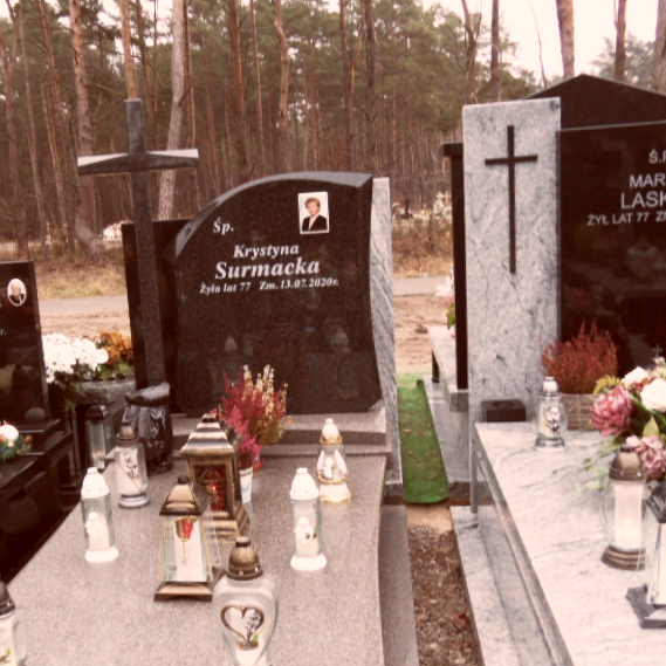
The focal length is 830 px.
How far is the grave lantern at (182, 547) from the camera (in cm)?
188.3
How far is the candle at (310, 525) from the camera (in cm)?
219.7
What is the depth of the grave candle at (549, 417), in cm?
261.3
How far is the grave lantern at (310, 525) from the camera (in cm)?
219.7
